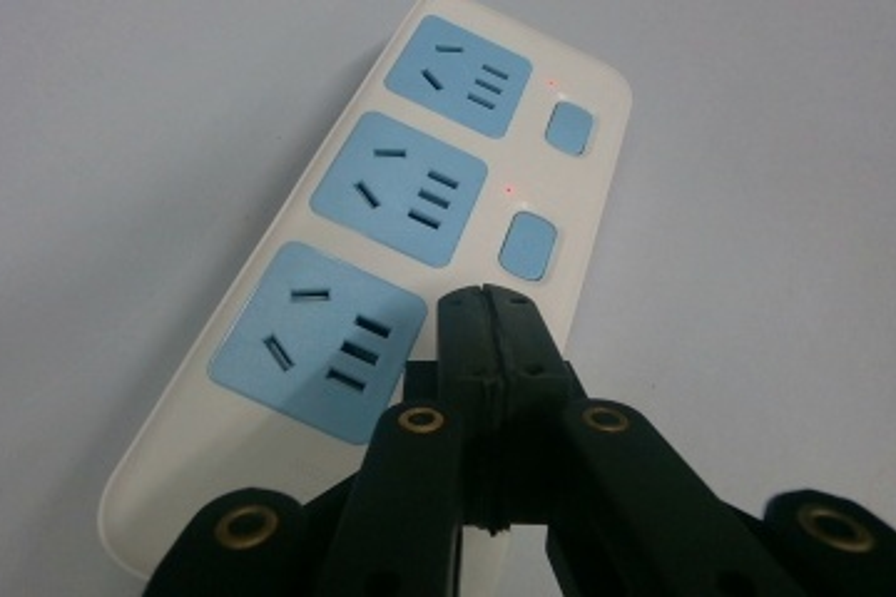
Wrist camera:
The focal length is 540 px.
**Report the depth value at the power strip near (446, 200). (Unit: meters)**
0.129 m.

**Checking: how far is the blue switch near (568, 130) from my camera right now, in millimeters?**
148 mm.

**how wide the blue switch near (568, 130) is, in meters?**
0.011 m.

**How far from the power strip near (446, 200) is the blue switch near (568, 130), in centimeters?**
4.5 cm.

